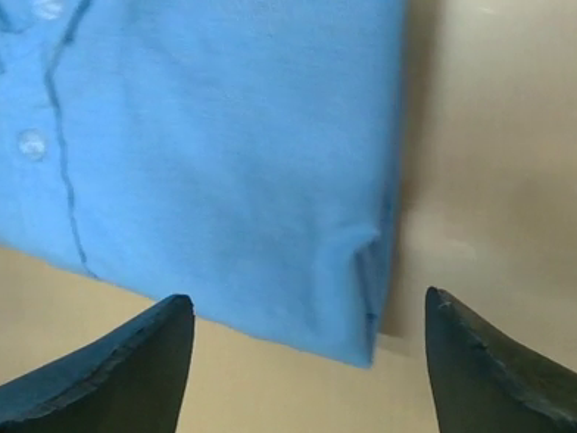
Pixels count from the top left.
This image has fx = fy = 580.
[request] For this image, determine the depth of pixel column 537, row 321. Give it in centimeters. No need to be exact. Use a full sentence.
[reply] Along the camera's viewing axis, pixel column 537, row 321 is 18cm out.
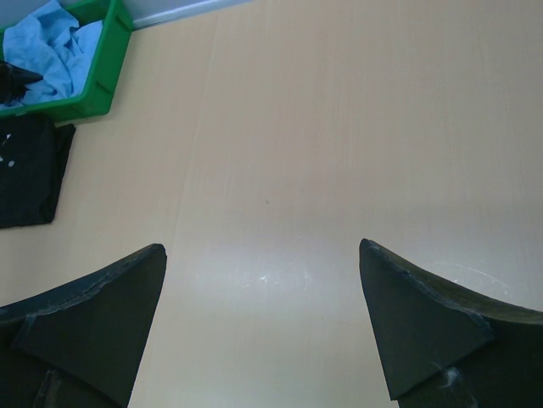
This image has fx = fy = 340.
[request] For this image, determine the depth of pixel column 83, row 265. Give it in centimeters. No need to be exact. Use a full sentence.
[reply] Along the camera's viewing axis, pixel column 83, row 265 is 51cm out.
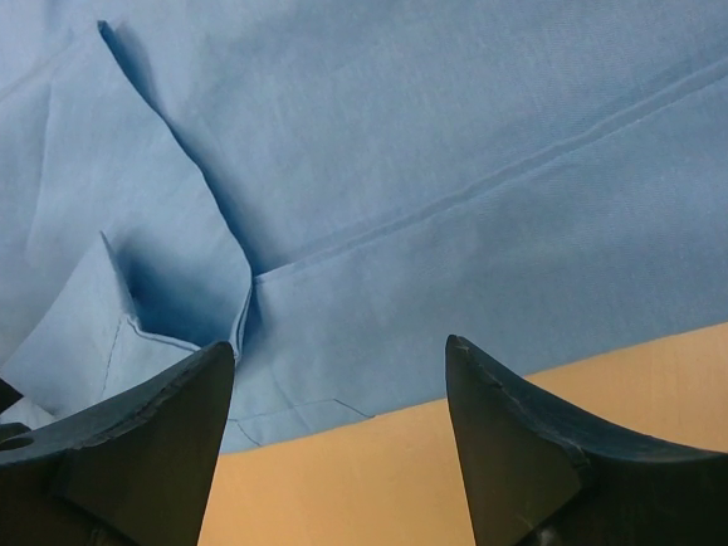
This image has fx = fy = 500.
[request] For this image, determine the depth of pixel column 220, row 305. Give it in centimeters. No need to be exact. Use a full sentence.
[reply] Along the camera's viewing axis, pixel column 220, row 305 is 25cm out.
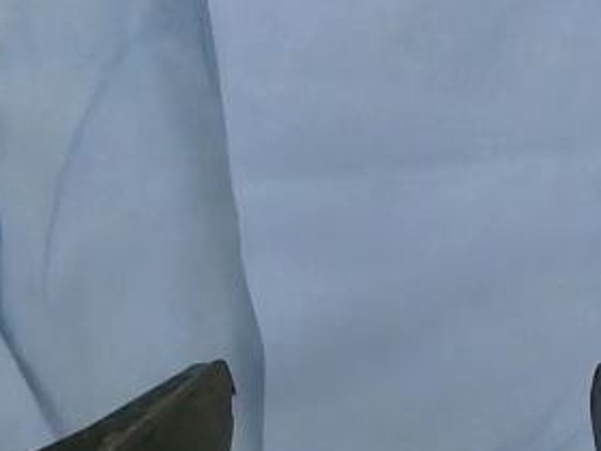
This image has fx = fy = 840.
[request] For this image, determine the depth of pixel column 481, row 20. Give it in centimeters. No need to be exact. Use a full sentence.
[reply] Along the camera's viewing axis, pixel column 481, row 20 is 32cm out.
